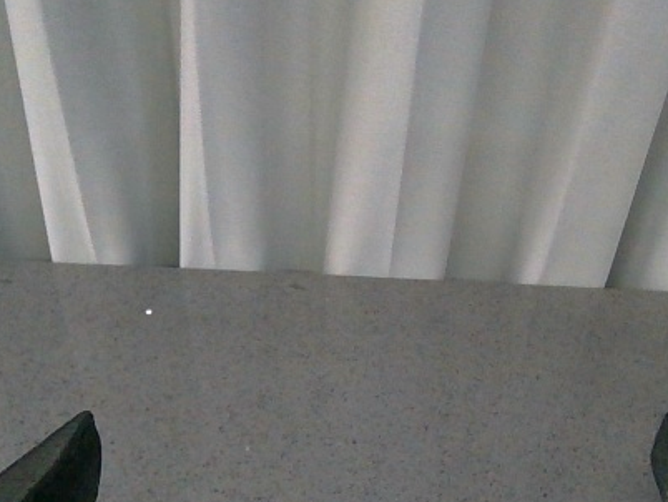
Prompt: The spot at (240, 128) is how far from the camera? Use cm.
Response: Around 60.1 cm.

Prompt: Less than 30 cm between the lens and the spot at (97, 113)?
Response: no

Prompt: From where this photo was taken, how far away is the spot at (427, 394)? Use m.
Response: It's 0.523 m away.

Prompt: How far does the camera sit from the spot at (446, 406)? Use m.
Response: It's about 0.511 m away.

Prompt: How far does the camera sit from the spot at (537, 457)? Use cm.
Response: Looks like 46.5 cm.

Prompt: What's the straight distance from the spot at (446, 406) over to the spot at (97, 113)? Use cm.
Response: Straight line: 39.5 cm.

